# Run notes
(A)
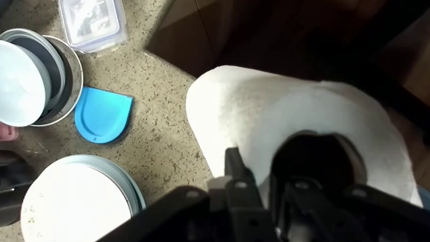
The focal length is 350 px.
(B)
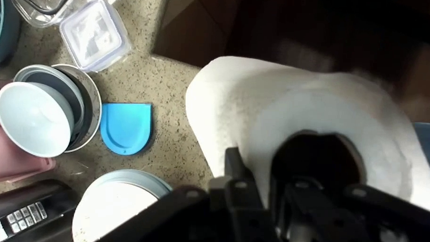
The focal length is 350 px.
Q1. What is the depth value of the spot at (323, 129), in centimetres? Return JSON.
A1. {"result_cm": 16.8}

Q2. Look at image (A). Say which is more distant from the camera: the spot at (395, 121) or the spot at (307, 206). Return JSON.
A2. {"result": "spot at (395, 121)"}

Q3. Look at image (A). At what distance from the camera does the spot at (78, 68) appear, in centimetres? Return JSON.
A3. {"result_cm": 65.4}

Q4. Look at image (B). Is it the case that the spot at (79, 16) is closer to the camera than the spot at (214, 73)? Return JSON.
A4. {"result": false}

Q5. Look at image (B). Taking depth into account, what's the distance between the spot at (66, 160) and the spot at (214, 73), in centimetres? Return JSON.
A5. {"result_cm": 57.4}

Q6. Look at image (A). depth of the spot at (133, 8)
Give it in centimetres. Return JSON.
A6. {"result_cm": 67.7}

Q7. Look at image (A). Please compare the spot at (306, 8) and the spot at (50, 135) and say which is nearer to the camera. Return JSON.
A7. {"result": "spot at (50, 135)"}

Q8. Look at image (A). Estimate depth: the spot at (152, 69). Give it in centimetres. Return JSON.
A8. {"result_cm": 66.3}

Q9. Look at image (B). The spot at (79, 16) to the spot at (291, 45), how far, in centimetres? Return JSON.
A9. {"result_cm": 98.8}

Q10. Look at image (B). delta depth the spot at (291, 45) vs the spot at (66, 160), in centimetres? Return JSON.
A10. {"result_cm": 73.4}

